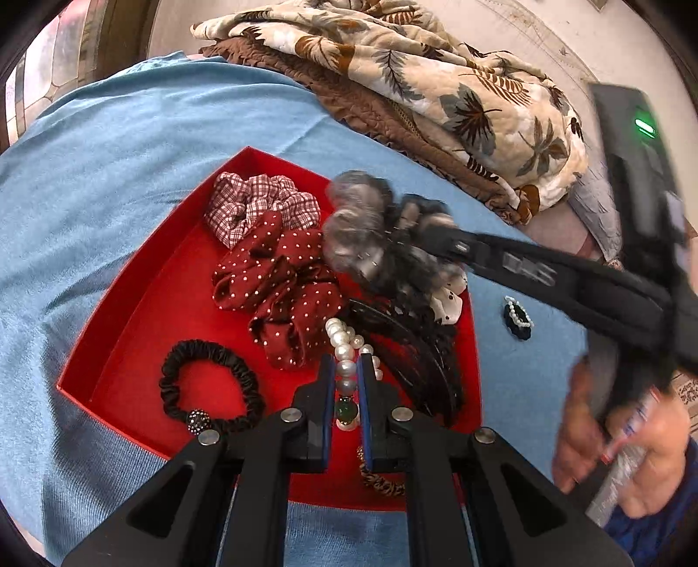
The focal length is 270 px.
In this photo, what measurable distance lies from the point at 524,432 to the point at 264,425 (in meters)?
0.271

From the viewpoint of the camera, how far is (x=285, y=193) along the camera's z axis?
0.641 ft

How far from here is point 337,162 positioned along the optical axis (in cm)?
32.3

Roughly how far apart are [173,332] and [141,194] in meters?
0.137

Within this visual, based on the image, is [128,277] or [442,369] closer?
[128,277]

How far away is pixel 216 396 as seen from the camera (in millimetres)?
122

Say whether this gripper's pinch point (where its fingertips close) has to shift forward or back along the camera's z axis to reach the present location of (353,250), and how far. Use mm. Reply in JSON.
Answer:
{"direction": "forward", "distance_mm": 36}

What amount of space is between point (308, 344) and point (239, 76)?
49.1cm

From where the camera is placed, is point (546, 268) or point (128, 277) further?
point (128, 277)

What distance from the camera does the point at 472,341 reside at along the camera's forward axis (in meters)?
0.192

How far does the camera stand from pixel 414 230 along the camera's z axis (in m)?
0.169

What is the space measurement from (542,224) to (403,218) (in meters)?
0.615

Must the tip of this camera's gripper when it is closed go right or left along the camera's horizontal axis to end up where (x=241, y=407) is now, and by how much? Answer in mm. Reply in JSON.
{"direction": "left", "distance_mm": 56}

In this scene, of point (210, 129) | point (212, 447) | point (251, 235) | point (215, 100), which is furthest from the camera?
point (215, 100)

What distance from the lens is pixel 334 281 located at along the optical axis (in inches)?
6.57

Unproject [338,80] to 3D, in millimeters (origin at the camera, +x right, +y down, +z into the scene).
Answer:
(-17, -402, 391)

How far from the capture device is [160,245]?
5.24 inches

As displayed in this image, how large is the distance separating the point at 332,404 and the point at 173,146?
0.294 meters

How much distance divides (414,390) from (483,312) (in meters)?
0.166

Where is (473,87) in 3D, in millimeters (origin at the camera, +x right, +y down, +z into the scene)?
(232, -377, 345)

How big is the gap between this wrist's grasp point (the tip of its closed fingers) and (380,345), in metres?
0.053

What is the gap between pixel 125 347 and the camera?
0.358ft

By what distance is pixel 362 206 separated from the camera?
172 mm

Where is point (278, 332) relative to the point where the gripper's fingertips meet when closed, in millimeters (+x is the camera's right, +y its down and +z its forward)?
(-35, -14, 4)

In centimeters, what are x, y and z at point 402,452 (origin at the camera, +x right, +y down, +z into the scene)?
(1.6, 4.7, 6.7)

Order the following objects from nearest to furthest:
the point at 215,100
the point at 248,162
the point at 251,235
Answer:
the point at 251,235
the point at 248,162
the point at 215,100

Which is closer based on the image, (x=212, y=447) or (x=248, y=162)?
(x=212, y=447)
